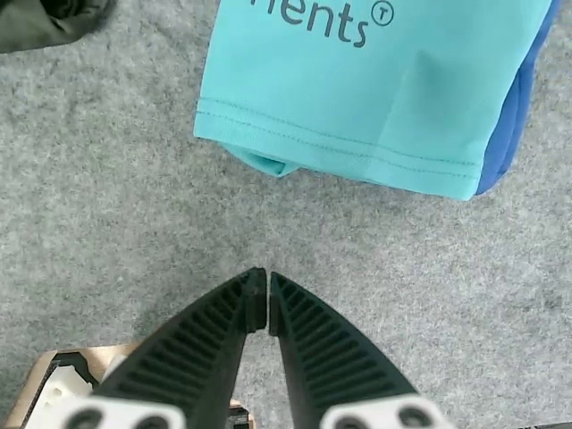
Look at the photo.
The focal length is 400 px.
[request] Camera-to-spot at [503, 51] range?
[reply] Approx. 0.183m.
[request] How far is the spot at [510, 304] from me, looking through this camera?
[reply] Approx. 0.276m.
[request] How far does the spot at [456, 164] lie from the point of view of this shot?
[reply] Approx. 0.197m.
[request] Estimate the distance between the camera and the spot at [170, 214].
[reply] Approx. 0.231m.
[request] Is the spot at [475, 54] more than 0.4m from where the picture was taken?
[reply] Nope.
